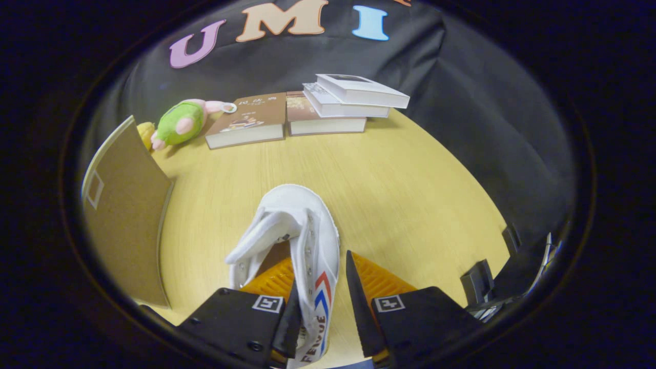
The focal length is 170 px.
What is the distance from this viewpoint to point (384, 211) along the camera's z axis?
216mm

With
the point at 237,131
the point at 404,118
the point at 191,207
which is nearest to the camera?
the point at 191,207

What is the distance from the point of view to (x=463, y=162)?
539mm

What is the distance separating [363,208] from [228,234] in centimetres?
17.7

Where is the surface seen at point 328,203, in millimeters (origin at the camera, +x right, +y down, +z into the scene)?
(-4, 18, 215)

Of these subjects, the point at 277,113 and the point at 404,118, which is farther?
the point at 404,118

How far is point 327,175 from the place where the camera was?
0.813ft

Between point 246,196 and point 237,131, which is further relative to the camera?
point 237,131

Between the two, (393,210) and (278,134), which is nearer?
(393,210)

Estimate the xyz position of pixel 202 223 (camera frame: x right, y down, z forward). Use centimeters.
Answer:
(-17.1, 5.0, 17.2)

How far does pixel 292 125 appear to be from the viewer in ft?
0.939

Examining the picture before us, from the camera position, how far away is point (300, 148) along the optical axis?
284 millimetres

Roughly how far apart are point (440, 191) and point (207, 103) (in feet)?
1.841

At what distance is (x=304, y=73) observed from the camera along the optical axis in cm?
48.7

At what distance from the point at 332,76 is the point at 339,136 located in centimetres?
24.9

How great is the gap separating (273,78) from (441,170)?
0.657 metres

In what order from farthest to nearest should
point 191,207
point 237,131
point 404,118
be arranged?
point 404,118 > point 237,131 > point 191,207

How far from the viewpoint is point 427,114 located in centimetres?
62.2

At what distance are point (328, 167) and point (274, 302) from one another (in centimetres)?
22.3

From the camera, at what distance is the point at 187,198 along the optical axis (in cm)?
19.0

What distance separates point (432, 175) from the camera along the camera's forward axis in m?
0.277

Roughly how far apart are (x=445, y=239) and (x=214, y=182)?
0.359 meters

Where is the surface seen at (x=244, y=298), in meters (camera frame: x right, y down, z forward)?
(-0.045, 0.064, 0.061)
